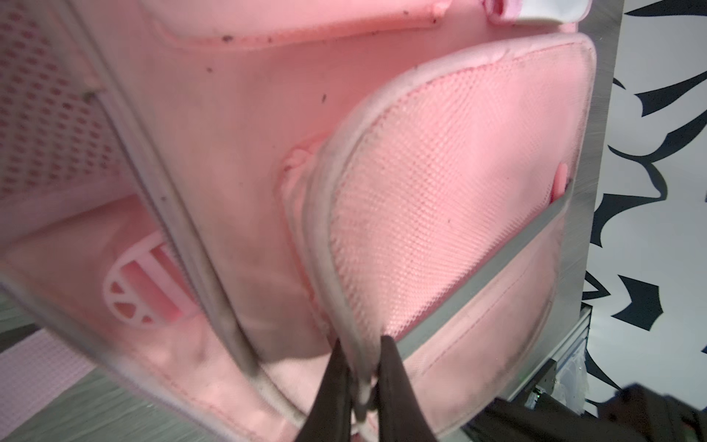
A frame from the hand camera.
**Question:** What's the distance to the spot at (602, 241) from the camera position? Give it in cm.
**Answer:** The spot at (602, 241) appears at a camera distance of 55.5 cm.

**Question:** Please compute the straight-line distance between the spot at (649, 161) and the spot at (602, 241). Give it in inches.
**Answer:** In the real scene, the spot at (649, 161) and the spot at (602, 241) are separated by 6.8 in, point to point.

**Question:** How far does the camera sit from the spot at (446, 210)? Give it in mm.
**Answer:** The camera sees the spot at (446, 210) at a depth of 98 mm.

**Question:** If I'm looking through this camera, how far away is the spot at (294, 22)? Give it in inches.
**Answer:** The camera is separated from the spot at (294, 22) by 3.1 in.

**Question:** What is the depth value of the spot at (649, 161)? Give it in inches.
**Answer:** The spot at (649, 161) has a depth from the camera of 18.9 in.

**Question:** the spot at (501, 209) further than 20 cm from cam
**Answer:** no

